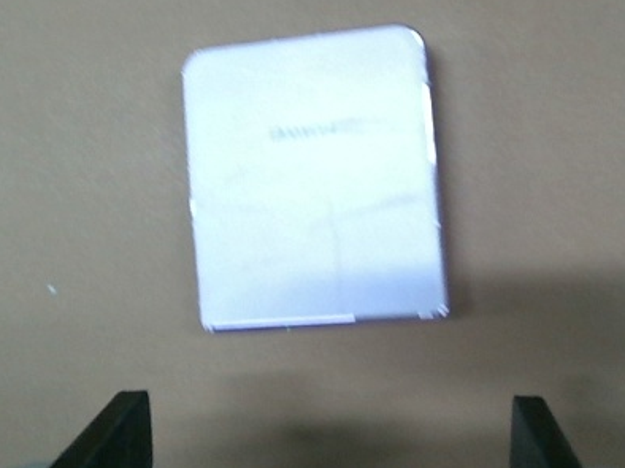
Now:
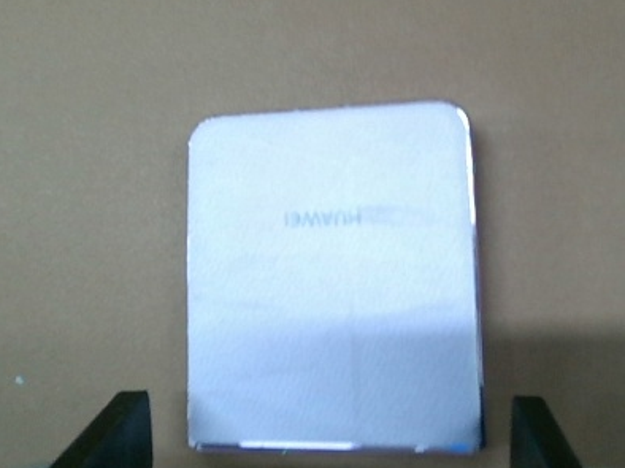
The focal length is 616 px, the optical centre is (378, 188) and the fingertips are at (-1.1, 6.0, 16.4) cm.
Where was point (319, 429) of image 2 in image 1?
[311, 307]
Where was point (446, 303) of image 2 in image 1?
[409, 196]
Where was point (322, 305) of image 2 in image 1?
[305, 204]
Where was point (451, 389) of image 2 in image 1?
[417, 267]
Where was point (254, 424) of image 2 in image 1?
[257, 306]
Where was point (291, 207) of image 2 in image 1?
[274, 123]
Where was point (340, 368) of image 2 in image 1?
[325, 256]
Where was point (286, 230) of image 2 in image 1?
[272, 144]
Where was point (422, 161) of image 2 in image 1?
[385, 77]
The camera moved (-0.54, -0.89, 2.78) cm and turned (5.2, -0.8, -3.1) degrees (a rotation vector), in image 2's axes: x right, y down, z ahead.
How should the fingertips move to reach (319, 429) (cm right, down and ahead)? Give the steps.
Same point in image 1: (311, 307)
Lens distortion: small
Without the rotation = (311, 307) rotated by (-5.2, 0.8, 3.1) degrees = (310, 362)
Parallax in y = 362 - 429 = -67 px
Pixels from centre = 362 - 188 = 174 px
Depth = (focal length × move down - pixels from centre × move ahead) / parallax = (616 × (-0.89) - 174 × 2.78) / (-67) = (-548.24 - 483.72) / (-67) = -1031.96 / (-67) = 15.4 cm
Right of the camera = (x - centre x) × depth / focal length = (319 - 378) × 15.4 / 616 = -1.5 cm
Down from the camera = (y - centre y) × depth / focal length = (429 - 188) × 15.4 / 616 = 6.0 cm
From the fingertips = (right, down, depth) - fingertips = (-1.5, 6.0, 15.4) - (-1.1, 6.0, 16.4) = (-0.4, 0.0, -1.0) cm
Is that point where the fingertips would close? yes
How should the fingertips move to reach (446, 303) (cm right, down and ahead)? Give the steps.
Same point in image 1: (409, 196)
Lens distortion: small
Without the rotation = (409, 196) rotated by (-5.2, 0.8, 3.1) degrees = (416, 254)
Parallax in y = 254 - 303 = -49 px
Pixels from centre = 254 - 188 = 66 px
Depth = (focal length × move down - pixels from centre × move ahead) / parallax = (616 × (-0.89) - 66 × 2.78) / (-49) = (-548.24 - 183.48) / (-49) = -731.72 / (-49) = 14.9 cm
Right of the camera = (x - centre x) × depth / focal length = (446 - 378) × 14.9 / 616 = 1.6 cm
Down from the camera = (y - centre y) × depth / focal length = (303 - 188) × 14.9 / 616 = 2.8 cm
From the fingertips = (right, down, depth) - fingertips = (1.6, 2.8, 14.9) - (-1.1, 6.0, 16.4) = (2.7, -3.2, -1.5) cm
Is that point where the fingertips would close? no
